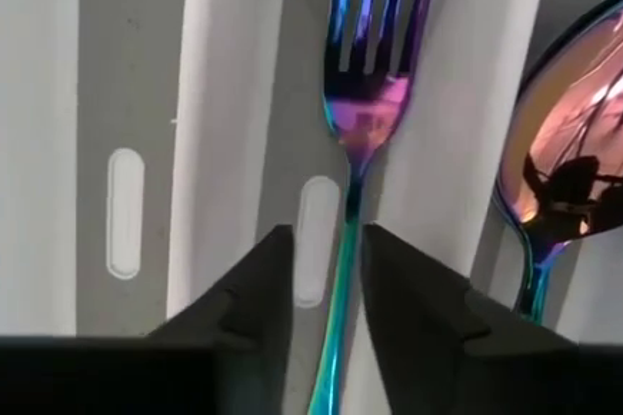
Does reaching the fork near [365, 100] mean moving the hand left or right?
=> right
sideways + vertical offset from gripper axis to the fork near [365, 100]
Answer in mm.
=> right: 10 and up: 27
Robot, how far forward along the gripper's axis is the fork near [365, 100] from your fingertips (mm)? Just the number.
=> 25
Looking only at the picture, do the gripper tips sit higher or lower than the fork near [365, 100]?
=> lower
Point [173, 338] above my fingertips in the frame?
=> no
